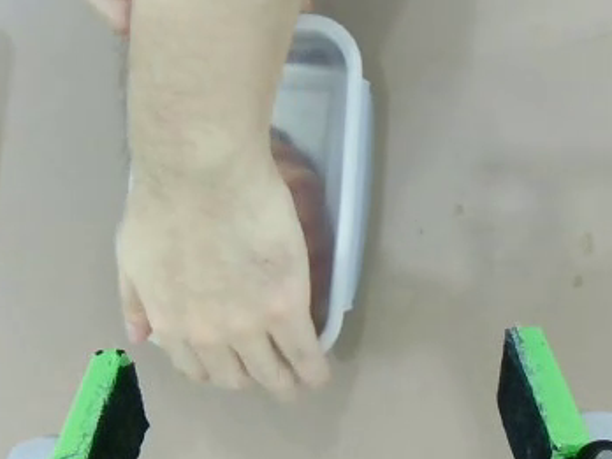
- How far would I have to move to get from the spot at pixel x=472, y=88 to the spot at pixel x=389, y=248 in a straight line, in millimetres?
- 107 millimetres
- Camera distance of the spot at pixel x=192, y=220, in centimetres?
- 28.7 centimetres
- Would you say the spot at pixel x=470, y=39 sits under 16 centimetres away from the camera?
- No
